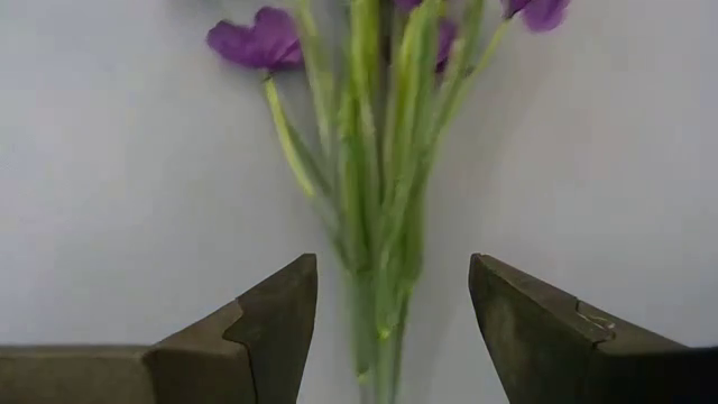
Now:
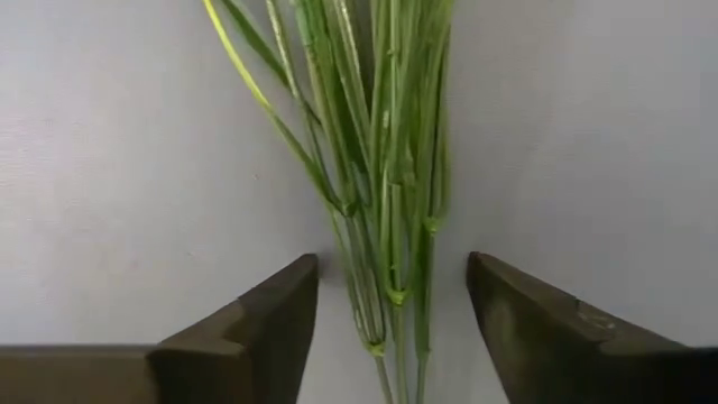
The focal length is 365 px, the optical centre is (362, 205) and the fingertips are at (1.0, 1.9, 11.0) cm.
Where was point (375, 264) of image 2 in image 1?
[373, 309]
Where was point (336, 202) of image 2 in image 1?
[349, 265]
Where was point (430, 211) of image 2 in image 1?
[409, 275]
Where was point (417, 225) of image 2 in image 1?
[400, 290]
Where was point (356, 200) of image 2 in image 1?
[362, 266]
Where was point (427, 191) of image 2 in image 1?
[409, 263]
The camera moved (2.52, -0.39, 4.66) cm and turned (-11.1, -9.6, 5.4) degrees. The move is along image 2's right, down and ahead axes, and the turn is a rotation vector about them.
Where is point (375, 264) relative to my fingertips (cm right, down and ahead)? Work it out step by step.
In image 1: (373, 309)
Lens distortion: small
With the camera's turn undone = (373, 309) rotated by (11.1, 9.6, -5.4) degrees = (440, 233)
Disparity in x = 440 - 375 = 65 px
Pixels from centre = 440 - 362 = 78 px
Depth = (focal length * move right - pixels from centre * move ahead) / disparity = (365 * 2.52 - 78 * 4.66) / 65 = (919.8 - 363.48) / 65 = 556.32 / 65 = 8.6 cm
Right of the camera = (x - centre x) * depth / focal length = (375 - 362) * 8.6 / 365 = 0.3 cm
Down from the camera = (y - centre y) * depth / focal length = (264 - 205) * 8.6 / 365 = 1.4 cm
From the fingertips = (right, down, depth) - fingertips = (0.3, 1.4, 8.6) - (1.0, 1.9, 11.0) = (-0.7, -0.5, -2.4) cm
Between the fingers? maybe
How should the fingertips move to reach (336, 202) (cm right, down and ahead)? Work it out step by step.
In image 1: (349, 265)
Lens distortion: small
With the camera's turn undone = (349, 265) rotated by (11.1, 9.6, -5.4) degrees = (413, 192)
Disparity in x = 413 - 336 = 77 px
Pixels from centre = 413 - 362 = 51 px
Depth = (focal length * move right - pixels from centre * move ahead) / disparity = (365 * 2.52 - 51 * 4.66) / 77 = (919.8 - 237.66) / 77 = 682.14 / 77 = 8.9 cm
Right of the camera = (x - centre x) * depth / focal length = (336 - 362) * 8.9 / 365 = -0.6 cm
Down from the camera = (y - centre y) * depth / focal length = (202 - 205) * 8.9 / 365 = -0.1 cm
From the fingertips = (right, down, depth) - fingertips = (-0.6, -0.1, 8.9) - (1.0, 1.9, 11.0) = (-1.6, -2.0, -2.1) cm
Between the fingers? no
